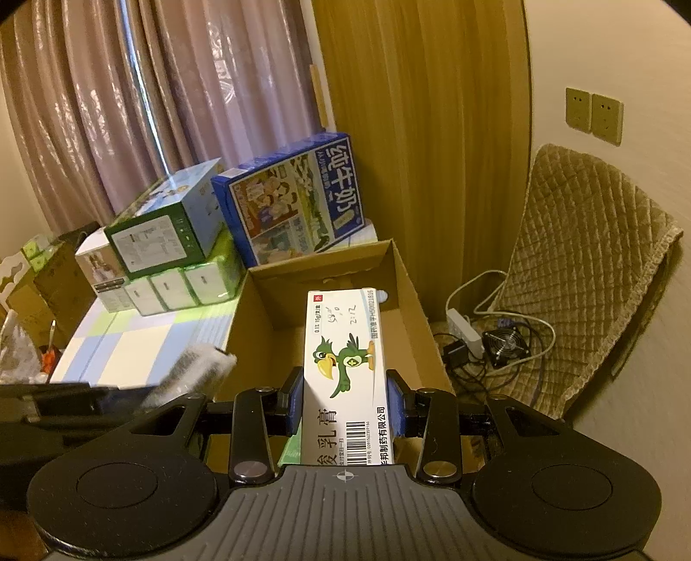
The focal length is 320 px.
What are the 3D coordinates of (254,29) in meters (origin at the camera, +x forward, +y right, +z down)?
(1.033, -0.405, -1.211)

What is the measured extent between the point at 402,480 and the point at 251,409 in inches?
1.86

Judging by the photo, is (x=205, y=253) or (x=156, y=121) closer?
(x=205, y=253)

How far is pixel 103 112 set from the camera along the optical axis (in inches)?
43.16

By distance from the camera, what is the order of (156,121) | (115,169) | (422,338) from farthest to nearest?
(115,169), (156,121), (422,338)

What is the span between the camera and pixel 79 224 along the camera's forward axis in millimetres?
1467

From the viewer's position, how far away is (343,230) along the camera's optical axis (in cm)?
71.5

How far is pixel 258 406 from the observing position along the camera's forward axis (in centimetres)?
8.7

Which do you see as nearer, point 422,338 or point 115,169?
point 422,338

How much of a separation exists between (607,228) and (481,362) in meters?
0.471

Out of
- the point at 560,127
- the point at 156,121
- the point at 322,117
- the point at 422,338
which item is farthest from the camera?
the point at 156,121

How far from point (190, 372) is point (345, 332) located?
10.8 cm

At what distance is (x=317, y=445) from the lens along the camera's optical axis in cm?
11.7

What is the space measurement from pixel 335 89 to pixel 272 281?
45.0 cm

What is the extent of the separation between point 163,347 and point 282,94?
125.5cm

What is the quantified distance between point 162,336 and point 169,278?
120 millimetres

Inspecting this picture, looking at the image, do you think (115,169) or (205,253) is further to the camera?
(115,169)

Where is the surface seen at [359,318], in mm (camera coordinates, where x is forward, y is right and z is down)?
(154, 7, 9)

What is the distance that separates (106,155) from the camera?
123.4 centimetres

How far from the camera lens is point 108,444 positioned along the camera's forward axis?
2.10 inches

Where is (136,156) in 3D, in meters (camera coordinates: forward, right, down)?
(1.278, -1.057, -0.729)

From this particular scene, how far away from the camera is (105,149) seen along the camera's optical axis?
121.3 centimetres

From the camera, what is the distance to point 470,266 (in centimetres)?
92.8
